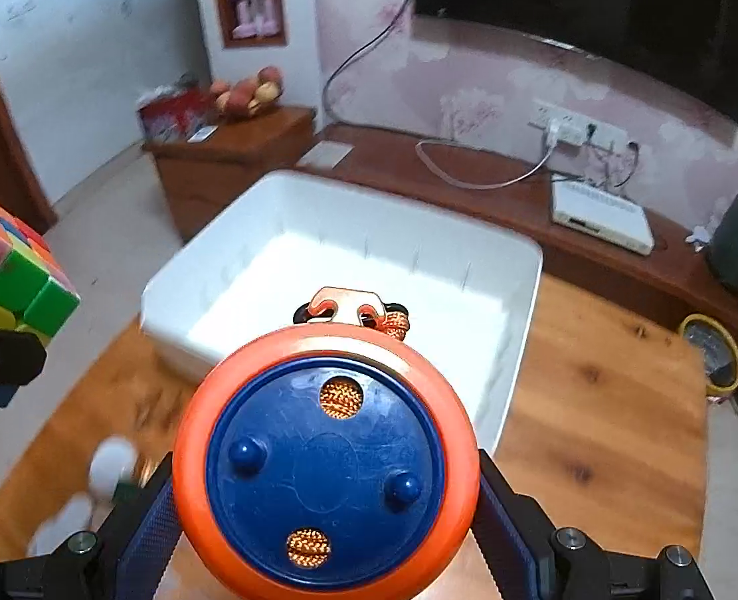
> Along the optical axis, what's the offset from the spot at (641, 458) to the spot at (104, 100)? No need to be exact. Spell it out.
One hundred forty-five centimetres.
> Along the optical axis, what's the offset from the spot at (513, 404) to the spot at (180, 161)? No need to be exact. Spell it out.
Eighty-two centimetres.
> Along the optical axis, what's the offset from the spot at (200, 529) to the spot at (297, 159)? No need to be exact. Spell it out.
One hundred nineteen centimetres.
